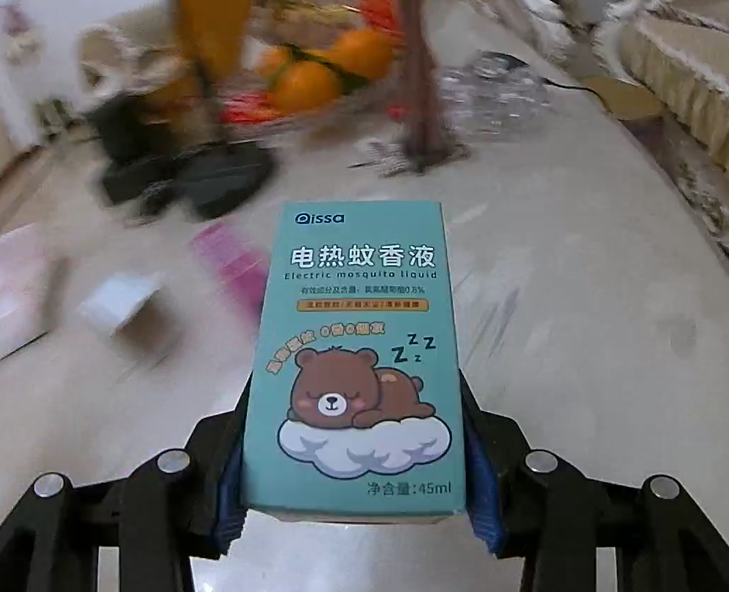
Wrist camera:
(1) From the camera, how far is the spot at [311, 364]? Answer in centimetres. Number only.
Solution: 10
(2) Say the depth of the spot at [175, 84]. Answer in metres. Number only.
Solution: 0.50
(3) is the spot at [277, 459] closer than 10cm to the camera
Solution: Yes
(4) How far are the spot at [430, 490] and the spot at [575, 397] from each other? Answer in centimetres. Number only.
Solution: 16
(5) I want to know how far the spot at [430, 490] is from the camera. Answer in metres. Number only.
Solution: 0.08
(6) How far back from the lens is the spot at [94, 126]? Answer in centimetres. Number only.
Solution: 43
